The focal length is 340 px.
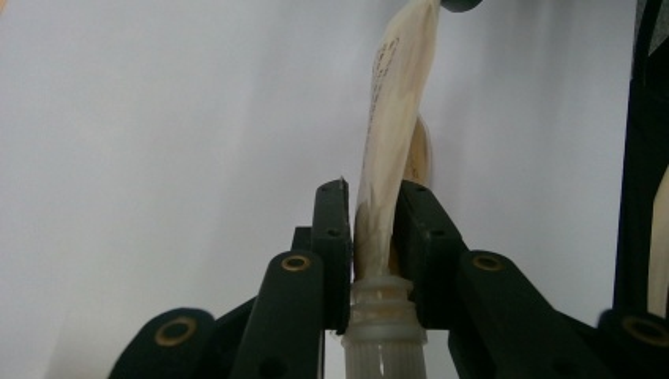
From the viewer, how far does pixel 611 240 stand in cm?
20.0

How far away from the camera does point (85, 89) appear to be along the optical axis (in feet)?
0.885

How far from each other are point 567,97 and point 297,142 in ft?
0.586

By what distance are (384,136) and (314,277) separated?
4.5cm

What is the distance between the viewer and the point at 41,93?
27.4 centimetres

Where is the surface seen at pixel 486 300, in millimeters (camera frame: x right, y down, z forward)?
(27, 20, 60)

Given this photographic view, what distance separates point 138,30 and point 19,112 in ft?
0.380

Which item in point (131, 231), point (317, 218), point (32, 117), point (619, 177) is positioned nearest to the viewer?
point (317, 218)

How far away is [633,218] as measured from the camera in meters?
0.205

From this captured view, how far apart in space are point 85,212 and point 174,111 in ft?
0.322

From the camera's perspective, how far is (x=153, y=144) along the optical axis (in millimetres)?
252

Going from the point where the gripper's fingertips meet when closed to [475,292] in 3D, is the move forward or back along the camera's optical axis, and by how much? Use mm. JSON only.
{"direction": "back", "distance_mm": 51}

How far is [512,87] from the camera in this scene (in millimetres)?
225

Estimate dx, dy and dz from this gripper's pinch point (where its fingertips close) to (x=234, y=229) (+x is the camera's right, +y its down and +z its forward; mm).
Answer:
(-78, 20, 118)

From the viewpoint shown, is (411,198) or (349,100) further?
(349,100)

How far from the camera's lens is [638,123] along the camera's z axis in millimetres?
215

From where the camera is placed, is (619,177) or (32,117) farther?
(32,117)

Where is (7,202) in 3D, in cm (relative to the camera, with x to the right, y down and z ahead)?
(-25.0, 1.0, 26.0)

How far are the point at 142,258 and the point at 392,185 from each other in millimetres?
212

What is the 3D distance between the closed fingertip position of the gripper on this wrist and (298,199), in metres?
0.121

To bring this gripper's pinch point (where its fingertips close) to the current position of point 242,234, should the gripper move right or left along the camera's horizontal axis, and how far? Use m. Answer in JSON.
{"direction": "left", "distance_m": 0.072}

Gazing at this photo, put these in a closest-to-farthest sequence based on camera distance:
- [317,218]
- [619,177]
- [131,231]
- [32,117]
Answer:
[317,218]
[619,177]
[131,231]
[32,117]

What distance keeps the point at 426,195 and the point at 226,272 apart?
17.1 centimetres

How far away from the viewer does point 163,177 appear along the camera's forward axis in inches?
9.69

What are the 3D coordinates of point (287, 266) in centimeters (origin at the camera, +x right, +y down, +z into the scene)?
(-1.0, 1.6, 7.3)

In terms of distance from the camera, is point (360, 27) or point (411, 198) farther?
point (360, 27)

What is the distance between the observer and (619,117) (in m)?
0.212
